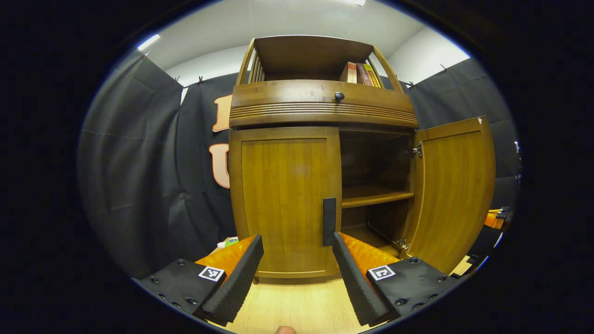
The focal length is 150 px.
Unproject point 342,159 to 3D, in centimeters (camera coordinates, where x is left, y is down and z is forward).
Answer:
(-22.5, -5.0, 69.0)

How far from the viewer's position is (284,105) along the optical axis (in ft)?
1.095

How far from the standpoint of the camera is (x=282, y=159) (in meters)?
0.357

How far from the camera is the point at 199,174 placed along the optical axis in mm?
888

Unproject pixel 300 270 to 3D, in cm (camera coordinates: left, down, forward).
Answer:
(-1.5, 35.9, 36.1)

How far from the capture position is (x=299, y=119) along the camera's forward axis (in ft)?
1.097

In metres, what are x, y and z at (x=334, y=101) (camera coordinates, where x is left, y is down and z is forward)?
(-0.100, -0.197, 0.337)

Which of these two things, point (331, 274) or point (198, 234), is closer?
point (331, 274)

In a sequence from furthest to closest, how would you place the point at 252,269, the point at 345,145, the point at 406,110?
the point at 345,145 → the point at 406,110 → the point at 252,269

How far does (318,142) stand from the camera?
0.359 meters

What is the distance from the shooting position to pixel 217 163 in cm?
86.6

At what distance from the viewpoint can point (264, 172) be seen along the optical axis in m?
0.356

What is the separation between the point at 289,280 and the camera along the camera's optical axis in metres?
0.393

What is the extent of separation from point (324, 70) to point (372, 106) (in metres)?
0.651

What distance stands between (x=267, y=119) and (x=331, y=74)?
0.770 meters

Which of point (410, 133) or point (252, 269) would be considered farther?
point (410, 133)

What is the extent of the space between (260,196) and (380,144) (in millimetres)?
557

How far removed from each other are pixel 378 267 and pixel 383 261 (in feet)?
0.036

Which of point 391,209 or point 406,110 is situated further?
point 391,209

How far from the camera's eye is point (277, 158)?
35.7cm

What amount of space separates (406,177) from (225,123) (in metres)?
1.027

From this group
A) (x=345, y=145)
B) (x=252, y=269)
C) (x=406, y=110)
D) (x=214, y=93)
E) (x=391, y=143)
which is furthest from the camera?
(x=214, y=93)

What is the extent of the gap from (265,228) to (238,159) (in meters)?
0.213
